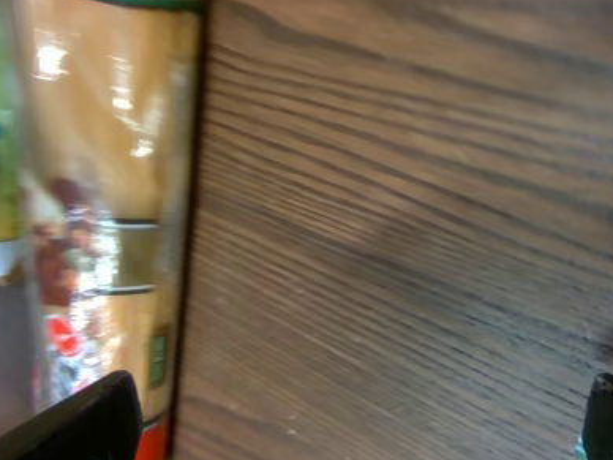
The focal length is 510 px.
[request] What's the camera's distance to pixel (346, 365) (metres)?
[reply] Its depth is about 0.179 m.
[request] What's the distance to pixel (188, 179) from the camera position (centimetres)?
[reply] I'd say 19.8 cm.
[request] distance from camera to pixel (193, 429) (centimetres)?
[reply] Estimated at 25.1 cm.
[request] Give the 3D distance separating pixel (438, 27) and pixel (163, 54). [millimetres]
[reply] About 88 mm, straight-line.
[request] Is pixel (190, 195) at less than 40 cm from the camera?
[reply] Yes.
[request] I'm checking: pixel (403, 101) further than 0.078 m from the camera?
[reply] Yes.
